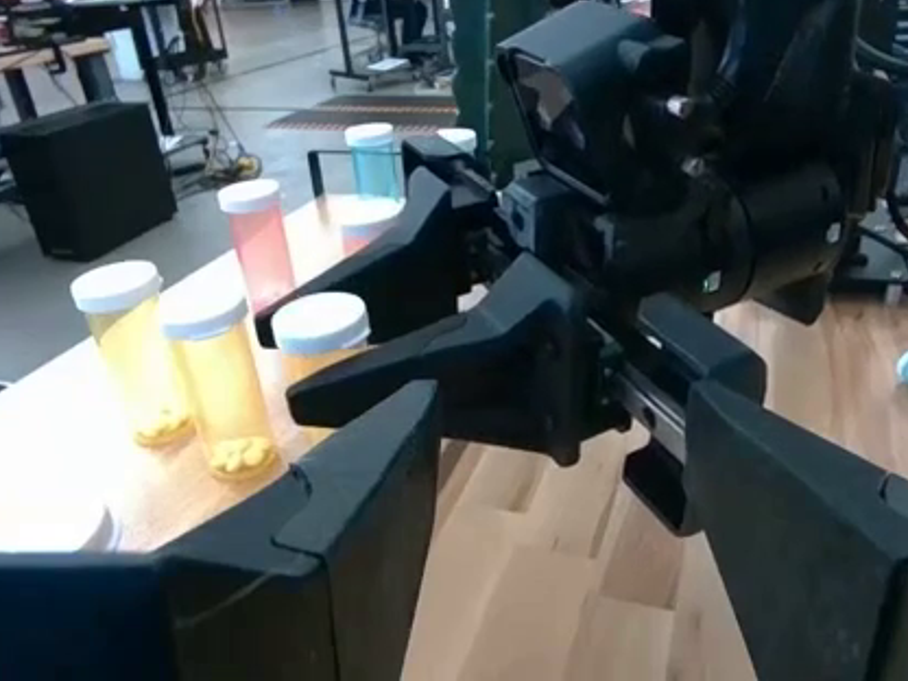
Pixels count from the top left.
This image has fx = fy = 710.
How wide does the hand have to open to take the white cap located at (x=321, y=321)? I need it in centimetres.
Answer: It's about 2.5 cm across.
